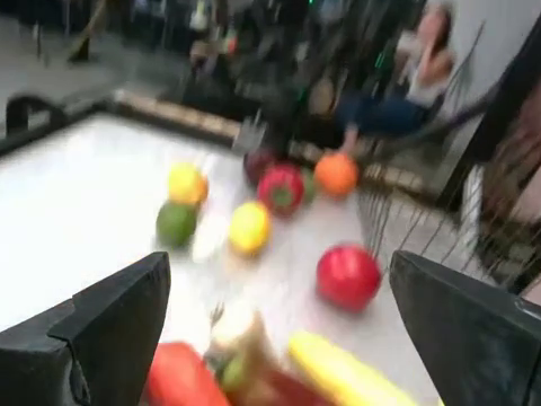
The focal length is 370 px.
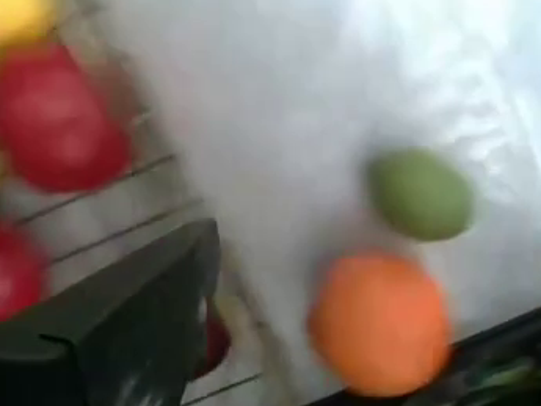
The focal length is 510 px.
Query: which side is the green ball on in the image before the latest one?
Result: Left
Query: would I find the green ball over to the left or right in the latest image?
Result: Right
